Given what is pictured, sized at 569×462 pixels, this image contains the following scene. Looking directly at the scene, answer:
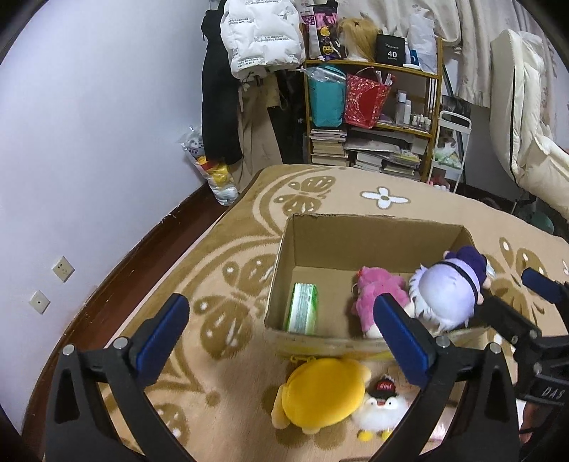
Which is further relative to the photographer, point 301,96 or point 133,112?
point 301,96

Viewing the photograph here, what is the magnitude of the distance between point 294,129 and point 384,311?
124.1 cm

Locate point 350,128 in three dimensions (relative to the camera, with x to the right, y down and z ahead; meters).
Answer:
(0.373, -0.567, 1.061)

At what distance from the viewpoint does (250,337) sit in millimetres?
266

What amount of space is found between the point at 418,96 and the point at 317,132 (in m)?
0.683

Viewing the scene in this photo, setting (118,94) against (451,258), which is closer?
(451,258)

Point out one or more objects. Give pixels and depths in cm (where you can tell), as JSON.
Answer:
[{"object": "cluttered shelf", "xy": [373, 117], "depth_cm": 88.5}, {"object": "yellow plush", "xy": [320, 395], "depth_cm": 17.1}, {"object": "pink plush", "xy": [376, 292]}, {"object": "black cap", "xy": [383, 391], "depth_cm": 17.3}, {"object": "green pack", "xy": [302, 307], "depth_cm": 23.1}, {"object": "open cardboard box", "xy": [373, 231], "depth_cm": 25.8}]

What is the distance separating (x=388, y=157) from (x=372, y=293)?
3.540 feet

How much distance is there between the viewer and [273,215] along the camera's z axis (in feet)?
1.525

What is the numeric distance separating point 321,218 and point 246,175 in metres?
1.015

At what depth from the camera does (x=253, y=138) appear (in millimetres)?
1088

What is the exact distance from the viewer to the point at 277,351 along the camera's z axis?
8.94 inches

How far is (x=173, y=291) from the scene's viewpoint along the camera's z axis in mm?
336

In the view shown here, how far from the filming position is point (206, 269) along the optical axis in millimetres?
368

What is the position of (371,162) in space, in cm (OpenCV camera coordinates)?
(49.6, -38.8, 110.5)

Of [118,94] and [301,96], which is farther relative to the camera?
[301,96]

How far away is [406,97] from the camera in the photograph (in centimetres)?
84.9

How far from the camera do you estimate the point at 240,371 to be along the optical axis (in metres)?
0.230
